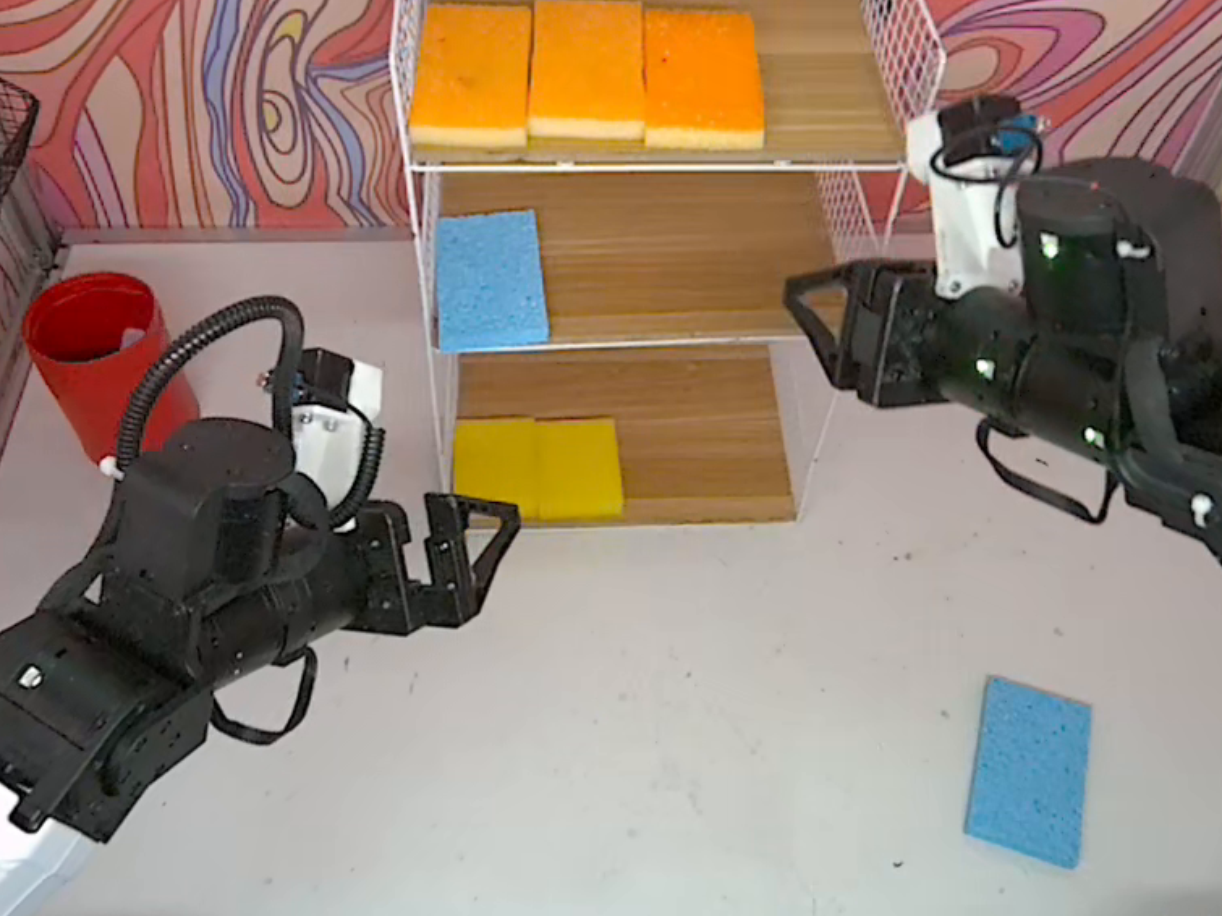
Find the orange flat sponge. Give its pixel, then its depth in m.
(470, 84), 0.707 m
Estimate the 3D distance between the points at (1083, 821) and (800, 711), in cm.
21.0
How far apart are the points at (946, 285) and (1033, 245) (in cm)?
9.0
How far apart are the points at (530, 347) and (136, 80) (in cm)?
55.4
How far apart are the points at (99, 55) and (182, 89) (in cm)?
7.8
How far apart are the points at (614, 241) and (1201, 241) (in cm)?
48.6
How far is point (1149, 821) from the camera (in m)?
0.853
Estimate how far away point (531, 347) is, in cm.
81.9
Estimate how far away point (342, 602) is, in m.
0.586
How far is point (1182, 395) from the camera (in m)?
0.456
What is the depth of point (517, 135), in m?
0.696
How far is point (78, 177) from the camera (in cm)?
122.1
